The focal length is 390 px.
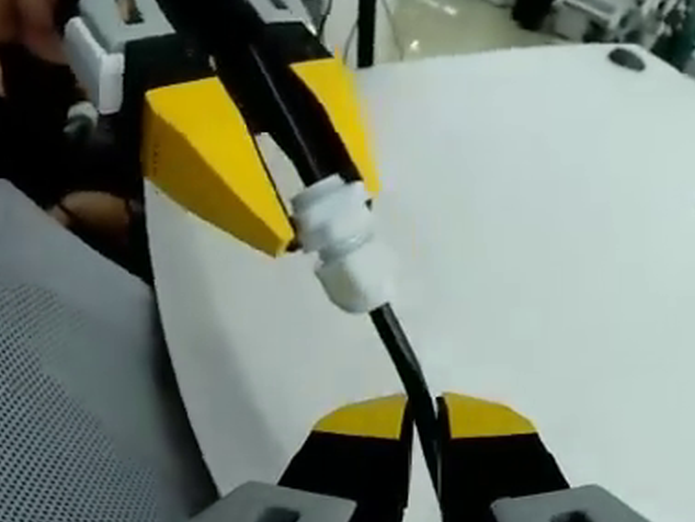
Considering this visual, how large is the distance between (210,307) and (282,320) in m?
0.060

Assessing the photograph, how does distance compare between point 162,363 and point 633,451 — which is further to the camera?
point 162,363

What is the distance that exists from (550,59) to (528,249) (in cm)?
52.2

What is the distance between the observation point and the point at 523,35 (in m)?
2.664

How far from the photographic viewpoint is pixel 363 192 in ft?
0.308

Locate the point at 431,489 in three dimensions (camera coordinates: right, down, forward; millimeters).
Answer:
(45, 144, 208)

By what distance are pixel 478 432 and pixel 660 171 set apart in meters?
0.519

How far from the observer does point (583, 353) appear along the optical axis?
253 mm

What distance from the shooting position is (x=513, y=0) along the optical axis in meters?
3.004

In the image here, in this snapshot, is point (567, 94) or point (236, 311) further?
point (567, 94)

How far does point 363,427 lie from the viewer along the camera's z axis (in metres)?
0.088

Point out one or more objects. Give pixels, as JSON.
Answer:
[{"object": "thin black cable", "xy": [398, 350]}, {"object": "white cable gland", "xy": [337, 243]}]

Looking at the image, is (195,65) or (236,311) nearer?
(195,65)

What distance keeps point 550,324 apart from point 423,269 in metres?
0.112

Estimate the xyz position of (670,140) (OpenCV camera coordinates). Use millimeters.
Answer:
(509, -177, 439)

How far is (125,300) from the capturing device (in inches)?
10.97

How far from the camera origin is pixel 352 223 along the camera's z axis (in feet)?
0.295

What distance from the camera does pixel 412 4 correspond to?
3137 mm
